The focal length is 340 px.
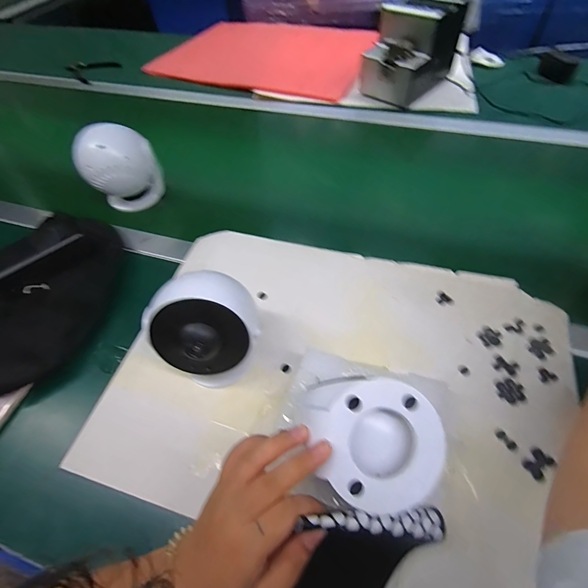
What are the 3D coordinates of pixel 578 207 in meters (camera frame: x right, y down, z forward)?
(0.847, -0.258, 1.000)

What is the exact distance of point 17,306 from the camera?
42.9 centimetres

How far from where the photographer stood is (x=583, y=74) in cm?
73.3

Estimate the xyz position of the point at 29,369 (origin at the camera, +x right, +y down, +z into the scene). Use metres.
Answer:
(-0.308, 0.088, 0.391)

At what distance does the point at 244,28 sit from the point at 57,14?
1.285 meters

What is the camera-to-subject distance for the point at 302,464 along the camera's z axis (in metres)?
0.218

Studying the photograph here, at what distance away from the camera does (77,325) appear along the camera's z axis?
419 millimetres

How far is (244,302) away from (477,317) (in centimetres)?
28.4

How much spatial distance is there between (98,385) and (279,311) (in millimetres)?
241

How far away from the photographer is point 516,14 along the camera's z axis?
33.92 inches

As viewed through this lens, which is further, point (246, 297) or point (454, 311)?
point (454, 311)

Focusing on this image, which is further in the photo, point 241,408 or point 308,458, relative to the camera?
point 241,408

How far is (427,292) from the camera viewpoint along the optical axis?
435 millimetres

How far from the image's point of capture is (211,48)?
965 mm

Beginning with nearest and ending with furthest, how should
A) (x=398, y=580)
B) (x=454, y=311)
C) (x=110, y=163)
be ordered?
1. (x=398, y=580)
2. (x=454, y=311)
3. (x=110, y=163)

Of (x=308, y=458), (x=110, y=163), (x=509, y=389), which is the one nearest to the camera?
(x=308, y=458)

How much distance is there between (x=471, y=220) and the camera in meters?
1.128

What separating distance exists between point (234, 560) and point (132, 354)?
0.888 ft

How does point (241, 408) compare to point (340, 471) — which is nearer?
point (340, 471)

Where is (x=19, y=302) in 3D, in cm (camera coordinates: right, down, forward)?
(-35.4, 1.0, 43.4)

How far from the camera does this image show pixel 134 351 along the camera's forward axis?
0.408 meters

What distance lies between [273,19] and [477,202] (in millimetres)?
853

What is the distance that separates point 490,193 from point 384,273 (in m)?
0.859
